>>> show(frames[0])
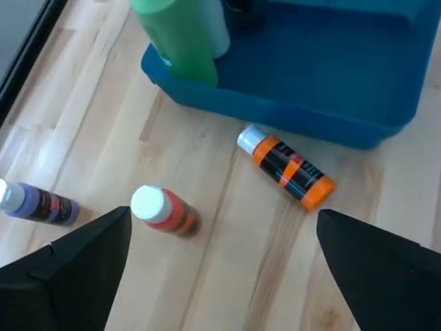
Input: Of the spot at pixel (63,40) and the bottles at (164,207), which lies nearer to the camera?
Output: the bottles at (164,207)
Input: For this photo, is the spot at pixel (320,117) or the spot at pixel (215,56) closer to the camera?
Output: the spot at pixel (320,117)
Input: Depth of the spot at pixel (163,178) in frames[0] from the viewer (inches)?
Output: 13 inches
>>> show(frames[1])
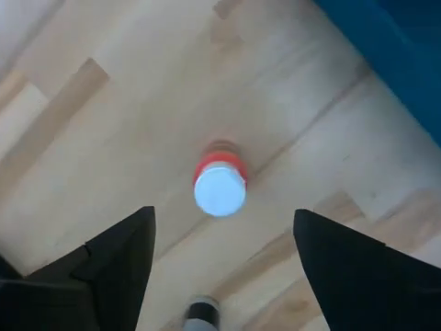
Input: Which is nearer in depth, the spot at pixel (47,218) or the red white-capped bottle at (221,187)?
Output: the red white-capped bottle at (221,187)
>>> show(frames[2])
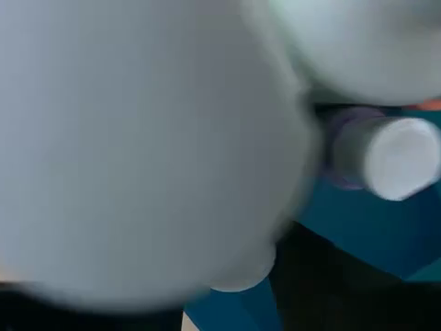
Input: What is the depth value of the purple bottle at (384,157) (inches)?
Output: 4 inches
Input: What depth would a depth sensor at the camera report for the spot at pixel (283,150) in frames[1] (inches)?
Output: 10 inches
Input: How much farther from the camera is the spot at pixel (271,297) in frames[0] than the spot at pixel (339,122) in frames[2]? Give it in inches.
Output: 6 inches
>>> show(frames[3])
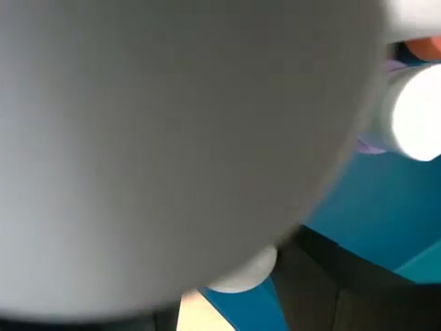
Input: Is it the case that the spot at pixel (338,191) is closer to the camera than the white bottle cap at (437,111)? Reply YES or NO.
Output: NO
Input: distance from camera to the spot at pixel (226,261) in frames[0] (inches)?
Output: 11 inches
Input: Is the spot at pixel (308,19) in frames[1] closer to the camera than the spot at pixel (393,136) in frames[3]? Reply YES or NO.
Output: NO
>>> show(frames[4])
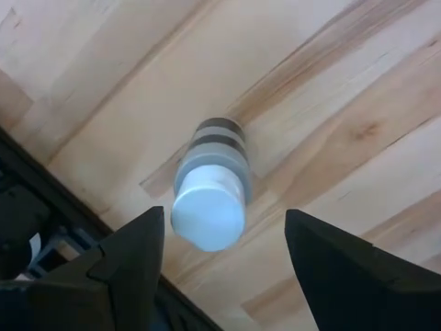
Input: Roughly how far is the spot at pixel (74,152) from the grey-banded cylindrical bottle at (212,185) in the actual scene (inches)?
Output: 6 inches
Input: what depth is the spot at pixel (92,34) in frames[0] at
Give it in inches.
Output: 17 inches
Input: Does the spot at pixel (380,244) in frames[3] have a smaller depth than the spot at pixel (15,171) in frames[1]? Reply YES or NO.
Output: YES
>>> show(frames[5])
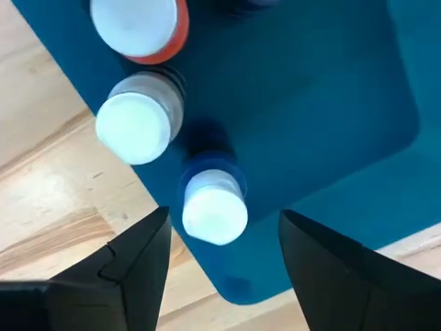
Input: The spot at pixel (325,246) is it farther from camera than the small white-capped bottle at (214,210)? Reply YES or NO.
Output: NO
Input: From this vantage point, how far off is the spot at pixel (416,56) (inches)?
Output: 8 inches
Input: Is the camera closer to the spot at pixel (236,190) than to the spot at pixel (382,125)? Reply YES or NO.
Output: YES
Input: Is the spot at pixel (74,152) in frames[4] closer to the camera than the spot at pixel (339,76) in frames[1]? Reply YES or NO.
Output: YES
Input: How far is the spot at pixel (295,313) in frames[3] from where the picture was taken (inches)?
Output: 3 inches
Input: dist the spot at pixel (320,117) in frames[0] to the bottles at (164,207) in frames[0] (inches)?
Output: 6 inches
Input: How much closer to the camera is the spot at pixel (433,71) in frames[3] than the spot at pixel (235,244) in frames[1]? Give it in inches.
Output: 7 inches
